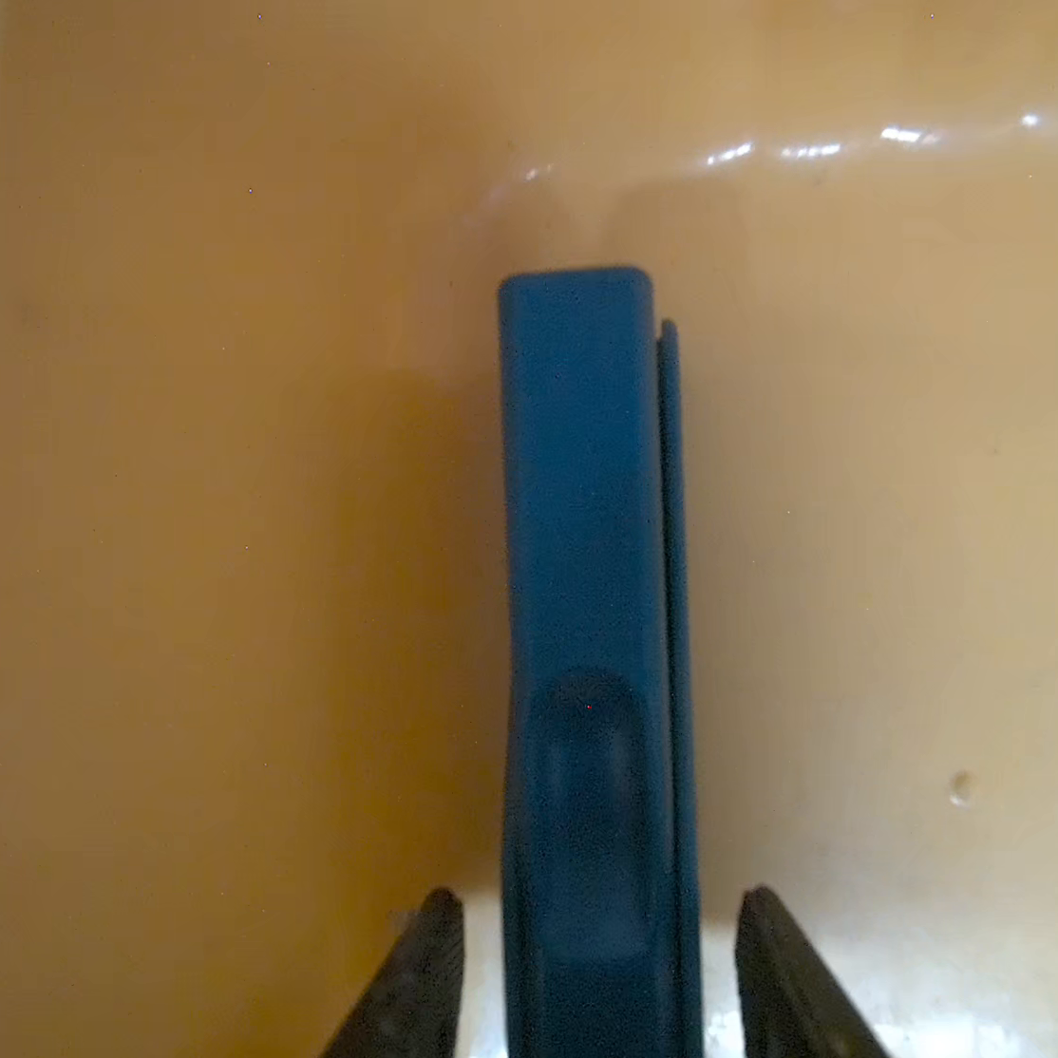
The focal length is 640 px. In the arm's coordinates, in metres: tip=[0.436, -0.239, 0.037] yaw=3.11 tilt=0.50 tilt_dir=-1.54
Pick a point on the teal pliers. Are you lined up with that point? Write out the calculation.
Teal pliers: at (581, 552)
Where the gripper would land: (596, 918)
Error right in the image ~ -0.001 m
Error up in the image ~ 0.051 m
Image right, in the arm's axes = (cos(yaw), sin(yaw)) = (cos(3.11), sin(3.11)) = (-1.000, 0.032)
Image up, in the arm's axes = (-sin(yaw), cos(yaw)) = (-0.032, -1.000)
Move = error right * image right + error up * image up = -0.001 * (-1.000, 0.032) + 0.051 * (-0.032, -1.000) = (-0.001, -0.051) m
New position = tip + move = (0.436, -0.239) + (-0.001, -0.051) = (0.435, -0.290) m
Length of the move = sqrt((-0.001)**2 + (-0.051)**2) = 0.051 m
Lined up (within 0.02 m)? 0.051 >= 0.02, so no
